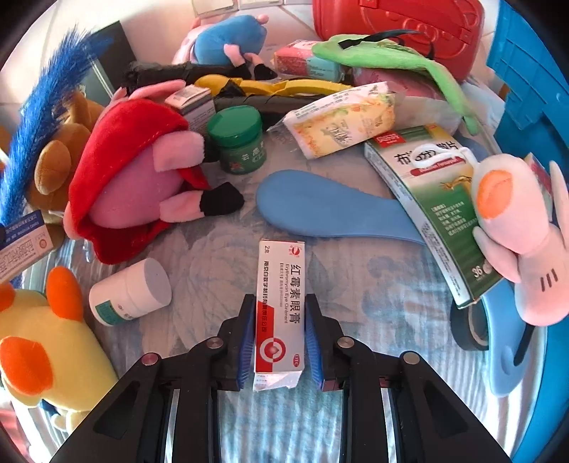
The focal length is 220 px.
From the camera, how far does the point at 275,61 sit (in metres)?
0.20

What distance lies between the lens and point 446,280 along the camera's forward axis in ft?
0.36

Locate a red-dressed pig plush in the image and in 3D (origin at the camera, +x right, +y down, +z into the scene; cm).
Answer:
[124,178], at (-8.9, -3.7, 9.8)

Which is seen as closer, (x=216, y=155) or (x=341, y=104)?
(x=341, y=104)

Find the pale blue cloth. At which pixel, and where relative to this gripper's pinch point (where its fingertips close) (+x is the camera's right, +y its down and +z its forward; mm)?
[213,256], offset (-49, -27, 22)

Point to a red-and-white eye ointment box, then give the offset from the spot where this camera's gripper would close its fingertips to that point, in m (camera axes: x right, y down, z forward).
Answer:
(280, 264), offset (-0.001, -0.025, -0.006)

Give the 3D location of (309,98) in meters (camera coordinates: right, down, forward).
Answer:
(0.024, -0.118, 0.150)

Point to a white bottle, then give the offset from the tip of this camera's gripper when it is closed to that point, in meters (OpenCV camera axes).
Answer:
(131, 292), offset (-0.096, -0.005, -0.016)

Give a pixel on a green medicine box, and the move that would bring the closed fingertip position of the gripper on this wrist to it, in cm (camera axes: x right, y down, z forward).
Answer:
(437, 214), offset (9.9, -5.5, -1.7)

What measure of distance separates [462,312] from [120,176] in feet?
0.75

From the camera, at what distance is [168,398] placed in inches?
2.36

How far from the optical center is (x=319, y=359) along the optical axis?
2.94 inches

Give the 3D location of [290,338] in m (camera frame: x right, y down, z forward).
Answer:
(0.005, 0.050, 0.107)

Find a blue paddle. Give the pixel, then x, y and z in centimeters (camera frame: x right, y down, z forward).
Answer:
(320, 203), at (2.9, -2.8, 15.3)

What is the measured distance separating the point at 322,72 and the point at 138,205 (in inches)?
9.13

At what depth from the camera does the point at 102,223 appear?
0.345 feet

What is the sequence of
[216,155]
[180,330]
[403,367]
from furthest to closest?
[216,155] > [180,330] > [403,367]

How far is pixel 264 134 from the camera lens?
0.615 feet

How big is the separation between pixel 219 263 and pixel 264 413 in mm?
108

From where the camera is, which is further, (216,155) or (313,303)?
(216,155)

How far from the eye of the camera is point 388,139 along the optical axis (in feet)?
0.48

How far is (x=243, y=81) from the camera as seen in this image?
0.16m

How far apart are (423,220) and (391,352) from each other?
3.48 inches
